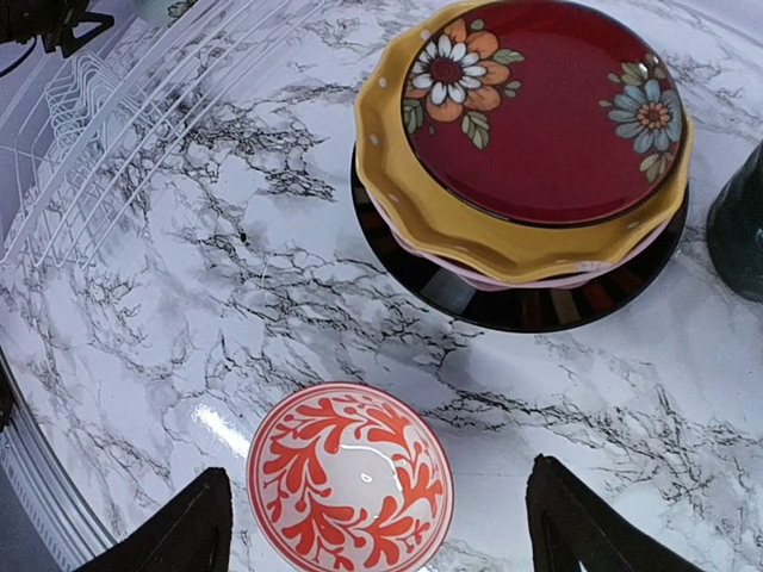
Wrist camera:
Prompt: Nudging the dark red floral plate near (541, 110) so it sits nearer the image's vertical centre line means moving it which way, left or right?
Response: left

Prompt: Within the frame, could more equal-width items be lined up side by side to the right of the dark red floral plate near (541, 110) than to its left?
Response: no

